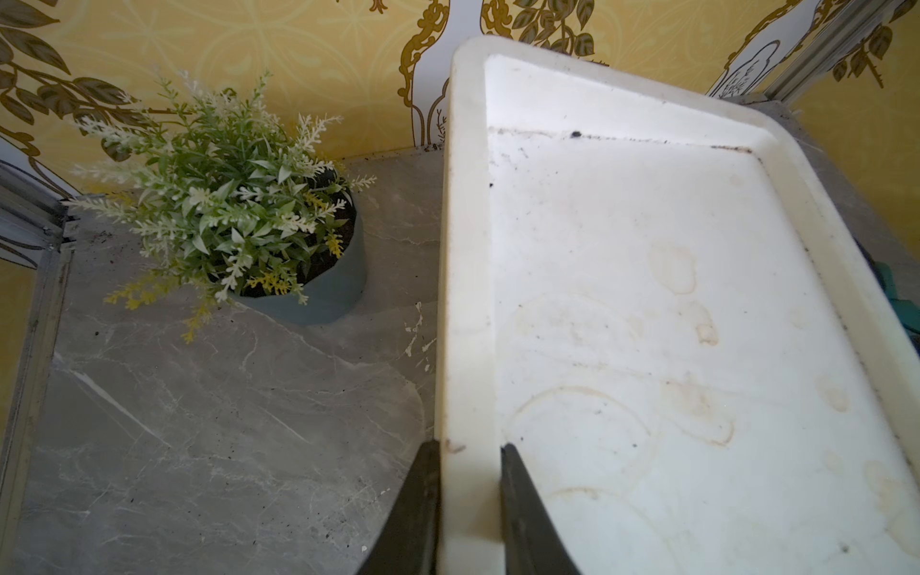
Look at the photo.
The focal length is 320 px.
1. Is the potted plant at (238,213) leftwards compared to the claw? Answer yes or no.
Yes
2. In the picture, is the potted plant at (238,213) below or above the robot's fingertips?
Above
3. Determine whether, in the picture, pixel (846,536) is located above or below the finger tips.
Below
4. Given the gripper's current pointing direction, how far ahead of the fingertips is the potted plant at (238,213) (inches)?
5
